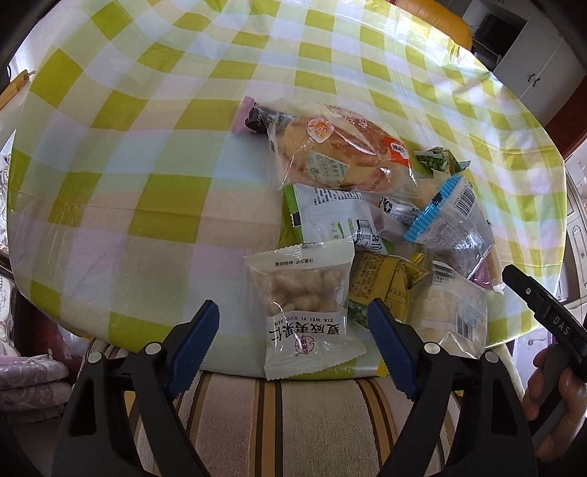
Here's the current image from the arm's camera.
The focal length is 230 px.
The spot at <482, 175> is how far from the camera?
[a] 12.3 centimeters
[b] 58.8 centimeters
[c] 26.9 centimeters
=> [c]
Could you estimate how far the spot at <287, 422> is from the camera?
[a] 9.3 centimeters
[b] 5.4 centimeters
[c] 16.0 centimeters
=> [a]
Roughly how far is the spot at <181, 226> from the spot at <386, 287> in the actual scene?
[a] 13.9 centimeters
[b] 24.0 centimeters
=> [a]
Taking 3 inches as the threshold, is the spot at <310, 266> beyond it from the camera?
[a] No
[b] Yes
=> [b]
